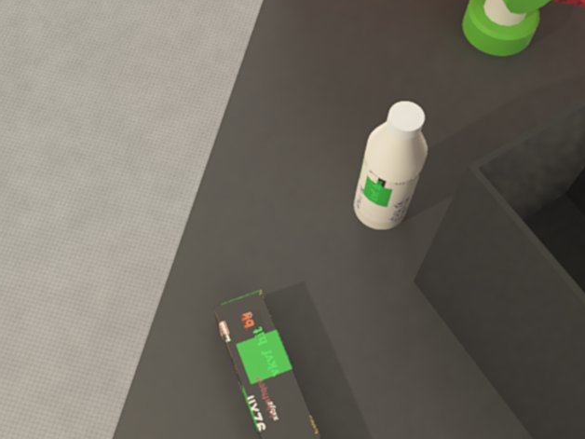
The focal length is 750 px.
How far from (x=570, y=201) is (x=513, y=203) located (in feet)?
0.406

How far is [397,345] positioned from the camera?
0.714m

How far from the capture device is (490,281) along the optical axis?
60.3 centimetres

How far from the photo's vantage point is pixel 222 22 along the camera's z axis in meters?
1.972

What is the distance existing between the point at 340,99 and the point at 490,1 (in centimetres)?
19.8

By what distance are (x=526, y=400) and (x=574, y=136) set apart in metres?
0.229

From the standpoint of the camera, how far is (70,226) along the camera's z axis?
5.547 ft

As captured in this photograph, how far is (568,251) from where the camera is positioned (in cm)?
76.2

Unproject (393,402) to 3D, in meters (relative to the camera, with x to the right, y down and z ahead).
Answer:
(0.093, 0.168, 0.689)

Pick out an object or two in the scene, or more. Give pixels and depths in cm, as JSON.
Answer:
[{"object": "bottle", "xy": [391, 168], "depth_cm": 66.7}, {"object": "box", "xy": [276, 401], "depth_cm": 64.9}]

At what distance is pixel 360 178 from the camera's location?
726 millimetres

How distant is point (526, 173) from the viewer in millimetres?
640

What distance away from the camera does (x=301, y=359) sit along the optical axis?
0.704 m

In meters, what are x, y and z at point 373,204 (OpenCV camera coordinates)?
(0.078, -0.014, 0.730)

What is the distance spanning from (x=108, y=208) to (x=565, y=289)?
1347 mm
